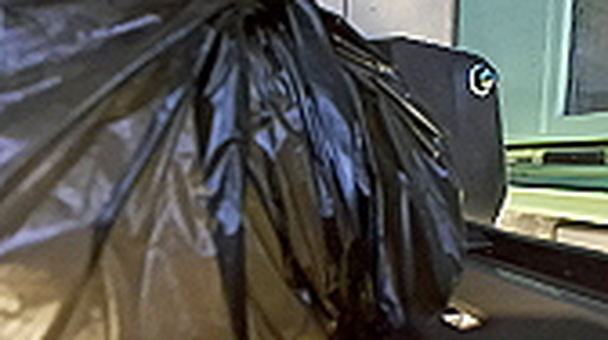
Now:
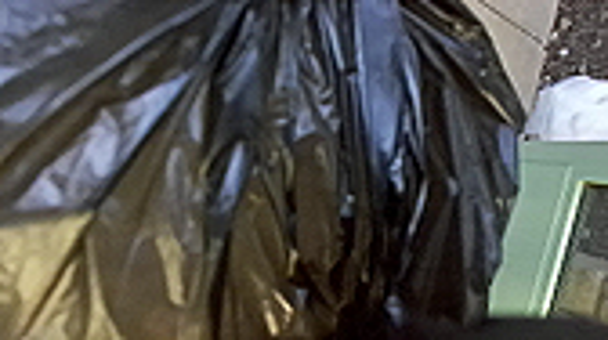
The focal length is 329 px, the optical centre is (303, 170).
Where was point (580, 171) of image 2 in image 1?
out of view
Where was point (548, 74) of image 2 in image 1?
out of view
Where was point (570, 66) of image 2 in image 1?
out of view
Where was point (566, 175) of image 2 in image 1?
out of view
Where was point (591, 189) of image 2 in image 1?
out of view
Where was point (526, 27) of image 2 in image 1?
out of view
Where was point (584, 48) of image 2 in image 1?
out of view
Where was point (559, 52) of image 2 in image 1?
out of view
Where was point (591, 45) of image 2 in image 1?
out of view
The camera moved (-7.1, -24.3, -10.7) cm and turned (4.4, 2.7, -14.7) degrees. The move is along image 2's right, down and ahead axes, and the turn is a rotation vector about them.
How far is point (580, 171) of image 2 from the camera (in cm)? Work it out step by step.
Match in image 1: out of view, so can't triangulate
Estimated depth ≈ 79.6 cm
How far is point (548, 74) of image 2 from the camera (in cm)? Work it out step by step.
Match in image 1: out of view, so can't triangulate
Estimated depth ≈ 131.0 cm
